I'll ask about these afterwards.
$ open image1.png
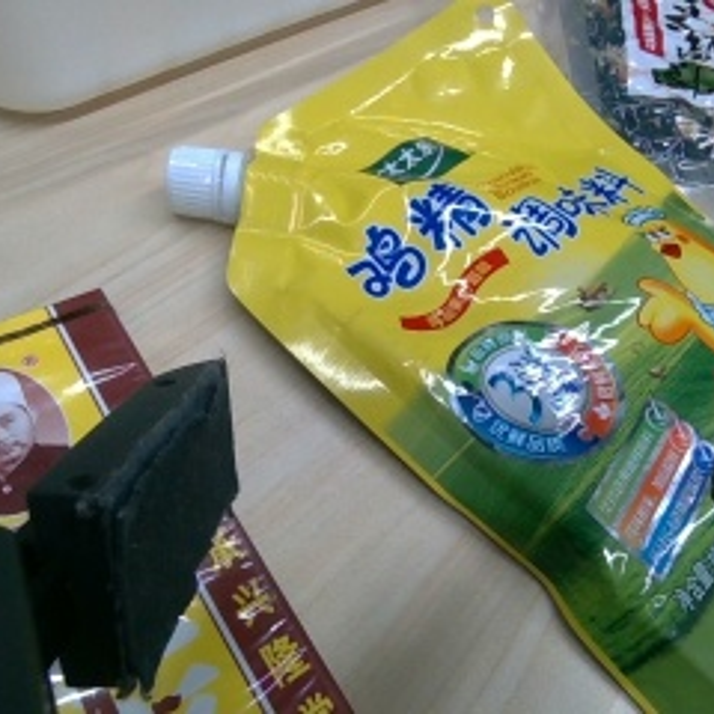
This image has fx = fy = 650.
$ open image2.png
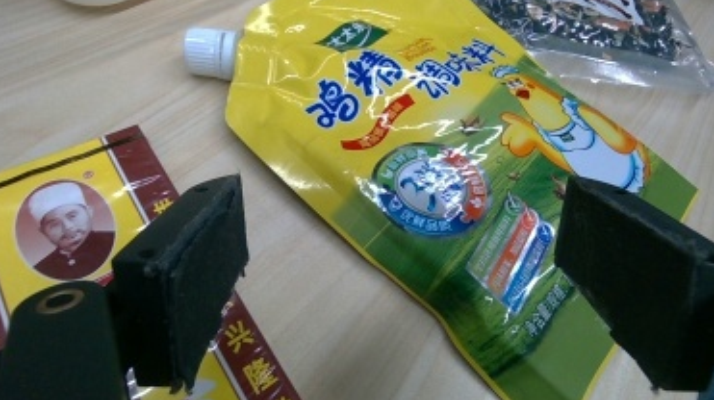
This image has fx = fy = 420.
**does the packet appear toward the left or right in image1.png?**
right

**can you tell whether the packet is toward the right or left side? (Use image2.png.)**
left

